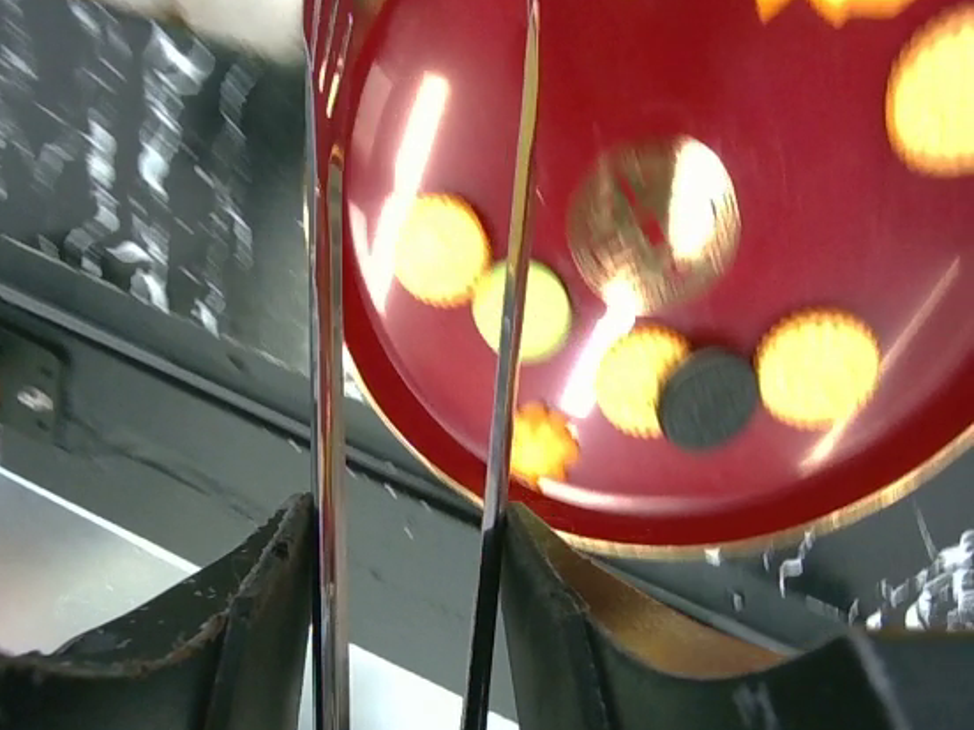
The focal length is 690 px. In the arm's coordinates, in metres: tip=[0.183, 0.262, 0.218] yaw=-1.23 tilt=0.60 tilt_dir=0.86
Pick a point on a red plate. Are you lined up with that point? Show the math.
Red plate: pixel (858, 233)
Going straight down, the gripper lands at: (546, 327)
Offset right in the image ≈ 0.122 m
Offset up in the image ≈ 0.046 m
Image right, in the arm's axes = (cos(yaw), sin(yaw)) = (cos(-1.23), sin(-1.23)) = (0.334, -0.942)
Image up, in the arm's axes = (-sin(yaw), cos(yaw)) = (0.942, 0.334)
Move = offset right × image right + offset up × image up = 0.122 × (0.334, -0.942) + 0.046 × (0.942, 0.334) = (0.084, -0.100) m
Target = tip + move = (0.183, 0.262) + (0.084, -0.100) = (0.267, 0.162) m
Distance to move = √(0.084² + (-0.100)²) = 0.131 m
Lined up (within 0.02 m)? 0.131 ≥ 0.02, so no
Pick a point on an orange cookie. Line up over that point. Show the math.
Orange cookie: pixel (544, 445)
Going straight down, the gripper lands at: (546, 327)
Offset right in the image ≈ 0.002 m
Offset up in the image ≈ -0.059 m
Image right, in the arm's axes = (cos(yaw), sin(yaw)) = (cos(-1.23), sin(-1.23)) = (0.334, -0.942)
Image up, in the arm's axes = (-sin(yaw), cos(yaw)) = (0.942, 0.334)
Move = offset right × image right + offset up × image up = 0.002 × (0.334, -0.942) + (-0.059) × (0.942, 0.334) = (-0.055, -0.022) m
Target = tip + move = (0.183, 0.262) + (-0.055, -0.022) = (0.128, 0.240) m
Distance to move = √((-0.055)² + (-0.022)²) = 0.059 m
Lined up already (within 0.02 m)? 0.059 ≥ 0.02, so no
